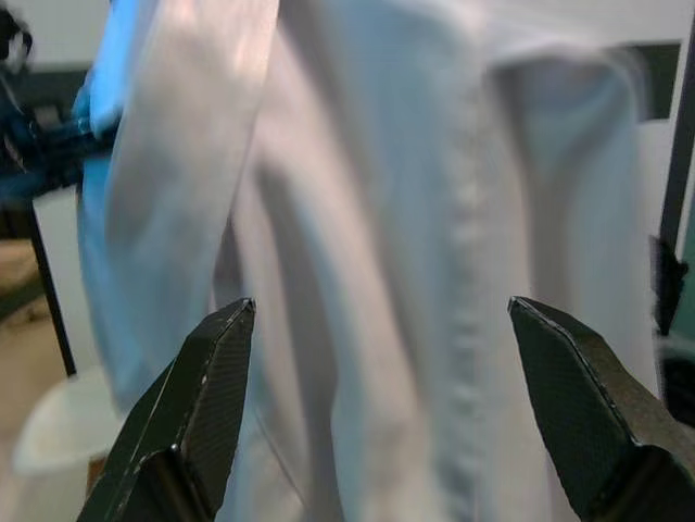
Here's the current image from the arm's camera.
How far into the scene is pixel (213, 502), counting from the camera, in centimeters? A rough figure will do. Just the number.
8

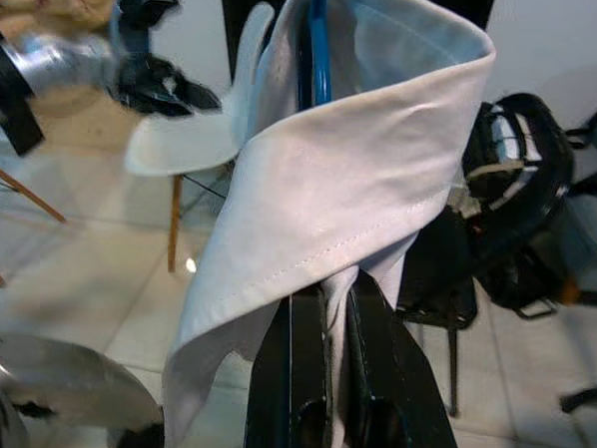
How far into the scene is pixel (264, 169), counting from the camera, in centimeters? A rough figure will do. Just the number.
9

